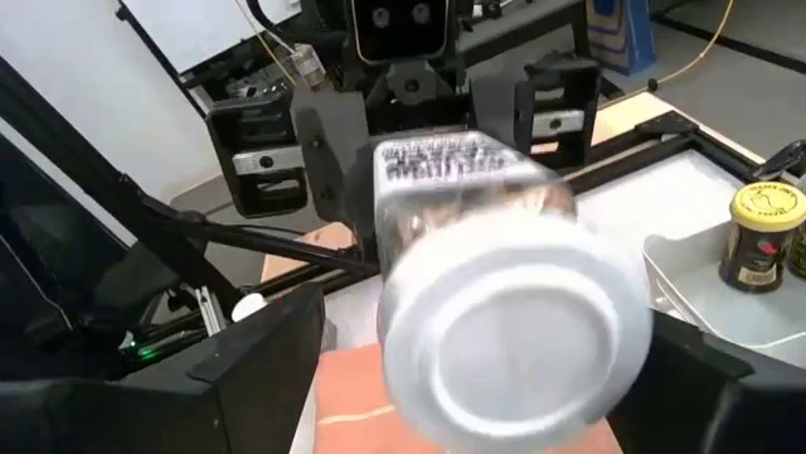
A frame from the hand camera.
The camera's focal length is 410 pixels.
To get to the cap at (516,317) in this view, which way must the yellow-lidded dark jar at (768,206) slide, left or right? left
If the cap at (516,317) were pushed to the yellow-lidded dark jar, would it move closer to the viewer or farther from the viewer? farther
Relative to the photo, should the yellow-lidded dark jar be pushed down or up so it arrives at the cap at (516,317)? down
